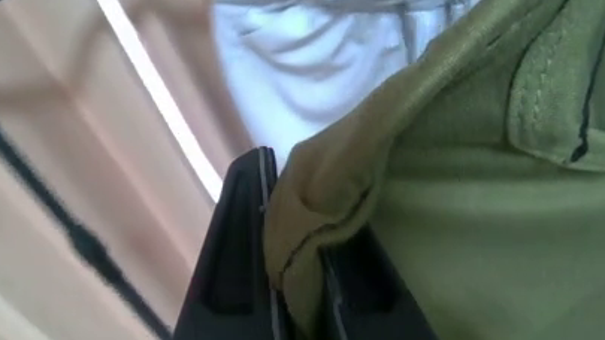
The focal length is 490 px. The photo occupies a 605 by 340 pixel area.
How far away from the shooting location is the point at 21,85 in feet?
2.069

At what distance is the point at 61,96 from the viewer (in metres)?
0.684

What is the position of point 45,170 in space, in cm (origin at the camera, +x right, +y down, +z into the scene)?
(-38.2, 0.1, 68.4)

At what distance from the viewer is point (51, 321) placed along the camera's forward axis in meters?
0.833

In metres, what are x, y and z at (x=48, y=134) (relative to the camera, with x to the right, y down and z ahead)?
(-0.373, -0.052, 0.679)

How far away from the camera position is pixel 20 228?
751 mm

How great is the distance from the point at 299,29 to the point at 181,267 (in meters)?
0.558

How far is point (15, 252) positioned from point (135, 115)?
317mm

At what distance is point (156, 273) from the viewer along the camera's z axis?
899 mm

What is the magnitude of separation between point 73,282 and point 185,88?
1.463ft

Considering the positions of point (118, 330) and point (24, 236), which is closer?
point (24, 236)

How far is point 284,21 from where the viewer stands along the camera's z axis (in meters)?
0.600

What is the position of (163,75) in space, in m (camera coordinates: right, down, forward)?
(-0.197, -0.134, 0.676)

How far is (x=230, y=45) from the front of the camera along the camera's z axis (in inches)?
27.05

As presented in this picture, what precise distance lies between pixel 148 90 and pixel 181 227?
30.0 cm

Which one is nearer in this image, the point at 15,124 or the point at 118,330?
the point at 15,124

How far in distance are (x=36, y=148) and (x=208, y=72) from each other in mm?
274

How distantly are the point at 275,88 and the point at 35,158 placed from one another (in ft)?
1.192

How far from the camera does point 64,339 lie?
0.864 metres

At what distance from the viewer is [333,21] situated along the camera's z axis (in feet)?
1.876
